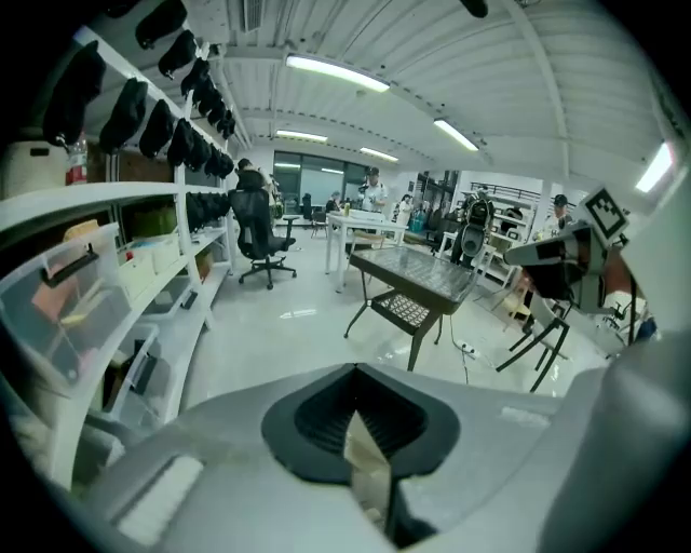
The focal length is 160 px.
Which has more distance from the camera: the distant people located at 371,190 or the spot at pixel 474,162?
The spot at pixel 474,162 lies farther out.

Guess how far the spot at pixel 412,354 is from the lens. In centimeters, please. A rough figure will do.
81 centimeters from the camera.

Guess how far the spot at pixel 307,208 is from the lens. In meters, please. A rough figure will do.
Looks like 4.85 meters.

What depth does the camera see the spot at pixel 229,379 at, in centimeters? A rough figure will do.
72 centimeters from the camera.

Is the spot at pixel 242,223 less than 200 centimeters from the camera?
Yes

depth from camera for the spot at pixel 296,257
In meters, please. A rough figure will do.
The spot at pixel 296,257 sits about 2.56 meters away.

